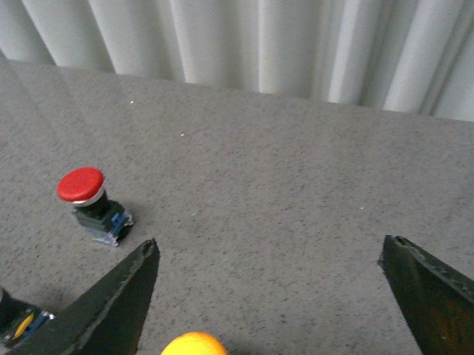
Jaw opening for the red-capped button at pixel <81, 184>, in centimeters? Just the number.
3.8
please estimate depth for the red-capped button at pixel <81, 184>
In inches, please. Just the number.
10.1
